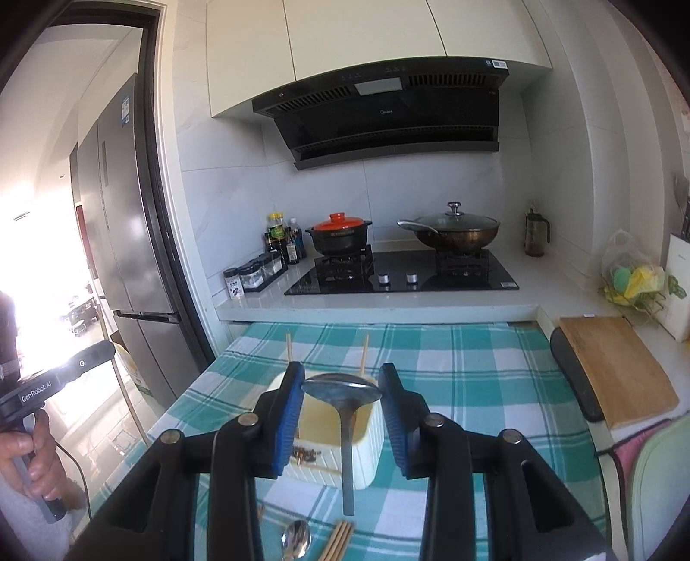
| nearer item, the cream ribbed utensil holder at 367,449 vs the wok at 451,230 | cream ribbed utensil holder |
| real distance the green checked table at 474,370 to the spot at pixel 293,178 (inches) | 44.4 |
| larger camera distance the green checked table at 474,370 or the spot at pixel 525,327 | spot at pixel 525,327 |
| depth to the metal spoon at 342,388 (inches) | 4.3 |
